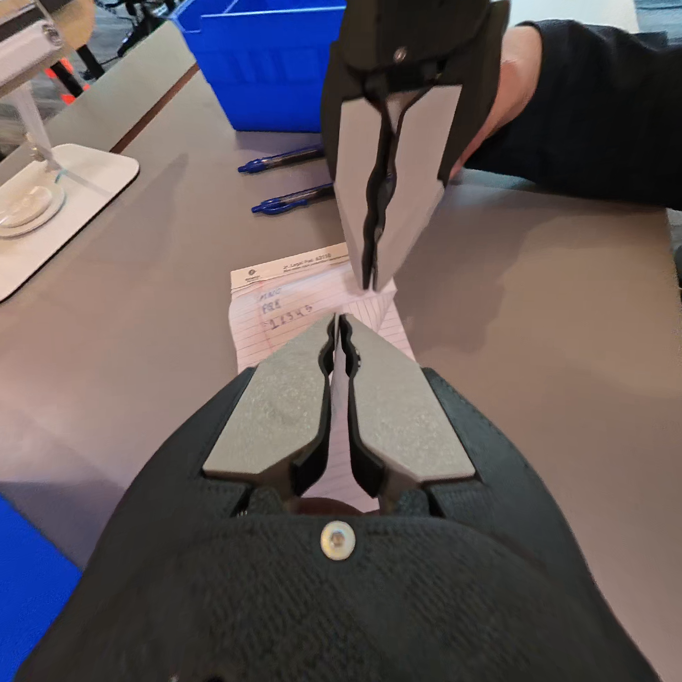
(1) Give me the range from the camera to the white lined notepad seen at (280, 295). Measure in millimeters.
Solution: 241
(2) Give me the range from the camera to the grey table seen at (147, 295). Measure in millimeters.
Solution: 258
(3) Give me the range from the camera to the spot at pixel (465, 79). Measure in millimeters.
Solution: 131
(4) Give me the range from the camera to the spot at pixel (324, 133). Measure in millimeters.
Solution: 163
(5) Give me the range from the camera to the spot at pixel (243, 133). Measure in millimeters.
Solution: 353
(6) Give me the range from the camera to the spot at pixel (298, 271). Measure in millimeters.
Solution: 250
